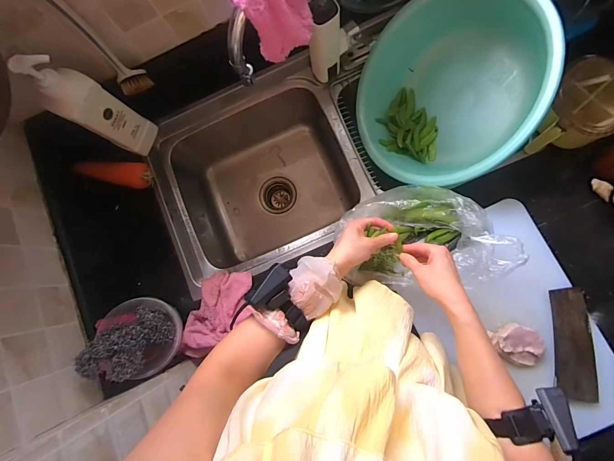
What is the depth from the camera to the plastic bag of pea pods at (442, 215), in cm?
60.3
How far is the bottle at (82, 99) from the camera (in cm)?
61.7
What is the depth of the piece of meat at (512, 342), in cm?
60.1
